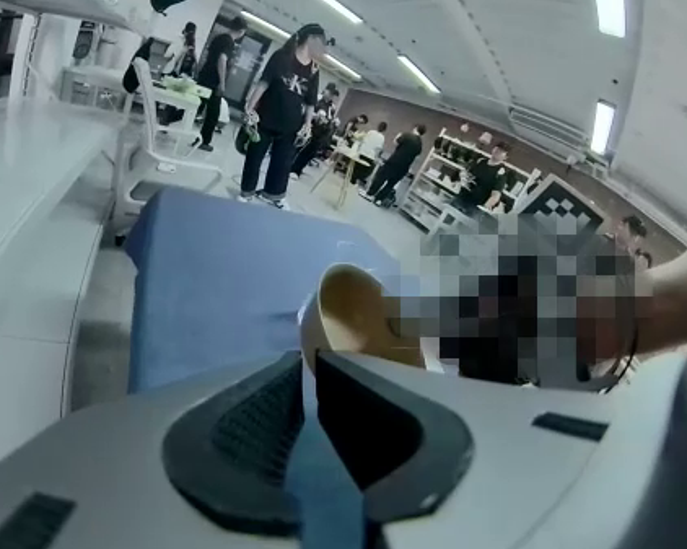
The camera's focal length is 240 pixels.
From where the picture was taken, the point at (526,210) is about 0.170 meters away.
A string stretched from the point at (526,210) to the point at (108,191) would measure 1.631 meters.
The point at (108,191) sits 0.909 meters from the camera.
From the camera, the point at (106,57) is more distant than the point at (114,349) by 1.039 meters.
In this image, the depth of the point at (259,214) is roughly 0.531 meters.
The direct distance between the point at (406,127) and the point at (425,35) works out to 2.097 meters.
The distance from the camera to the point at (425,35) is 2.490 meters.
